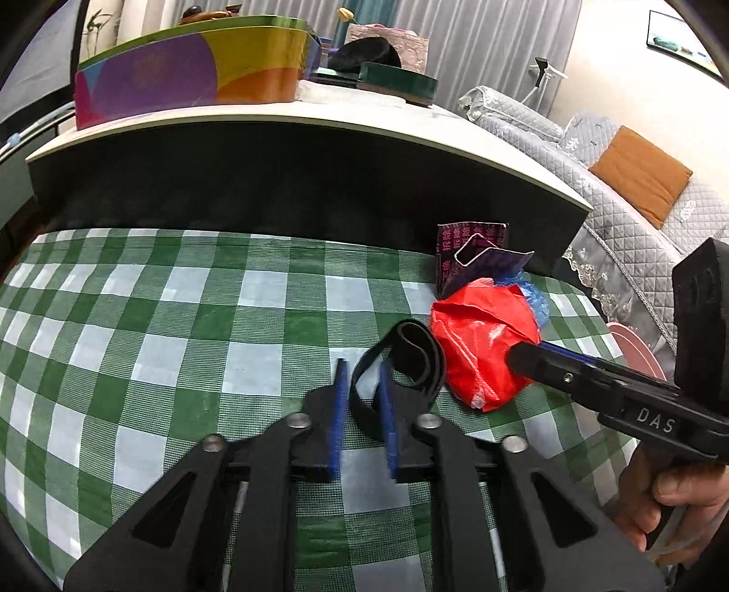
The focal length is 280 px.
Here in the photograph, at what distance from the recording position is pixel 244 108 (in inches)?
5.84

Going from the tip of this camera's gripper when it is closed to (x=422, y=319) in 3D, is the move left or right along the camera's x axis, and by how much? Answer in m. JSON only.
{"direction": "right", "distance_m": 0.040}

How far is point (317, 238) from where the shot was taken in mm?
214

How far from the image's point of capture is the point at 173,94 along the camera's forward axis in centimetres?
13.6

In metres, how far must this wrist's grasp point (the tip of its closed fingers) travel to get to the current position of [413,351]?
0.031

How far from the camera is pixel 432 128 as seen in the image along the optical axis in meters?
0.210

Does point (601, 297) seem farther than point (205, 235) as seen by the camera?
Yes

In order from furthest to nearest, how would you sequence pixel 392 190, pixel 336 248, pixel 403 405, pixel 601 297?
pixel 601 297 > pixel 336 248 > pixel 392 190 > pixel 403 405

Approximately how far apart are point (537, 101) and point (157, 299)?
2429 mm

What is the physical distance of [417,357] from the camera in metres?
0.146

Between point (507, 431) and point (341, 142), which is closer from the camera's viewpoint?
point (507, 431)

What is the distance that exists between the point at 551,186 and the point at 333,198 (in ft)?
0.602

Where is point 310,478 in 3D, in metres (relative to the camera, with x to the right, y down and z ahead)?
(-0.015, 0.050, 0.064)

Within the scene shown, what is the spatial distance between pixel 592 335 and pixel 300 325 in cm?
28.8

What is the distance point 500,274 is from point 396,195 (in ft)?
0.329

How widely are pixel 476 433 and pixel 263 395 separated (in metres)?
0.118

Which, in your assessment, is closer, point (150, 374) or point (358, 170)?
point (150, 374)

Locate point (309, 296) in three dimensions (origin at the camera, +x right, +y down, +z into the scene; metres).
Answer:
(-0.037, -0.001, 0.183)

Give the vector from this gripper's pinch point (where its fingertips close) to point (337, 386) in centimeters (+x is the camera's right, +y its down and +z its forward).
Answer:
(-1.0, -0.2, -3.1)

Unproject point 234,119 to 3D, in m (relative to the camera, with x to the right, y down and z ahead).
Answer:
(-0.083, -0.113, 0.138)

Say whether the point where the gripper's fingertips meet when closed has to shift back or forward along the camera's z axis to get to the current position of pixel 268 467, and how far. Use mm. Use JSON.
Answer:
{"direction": "back", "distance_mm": 73}

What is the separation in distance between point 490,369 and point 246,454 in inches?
5.05

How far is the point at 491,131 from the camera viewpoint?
112.7cm

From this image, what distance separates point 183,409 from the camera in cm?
11.1

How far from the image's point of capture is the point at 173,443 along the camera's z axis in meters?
0.097

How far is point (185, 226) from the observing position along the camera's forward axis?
18.9 centimetres

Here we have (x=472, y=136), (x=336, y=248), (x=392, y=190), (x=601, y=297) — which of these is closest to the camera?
(x=392, y=190)
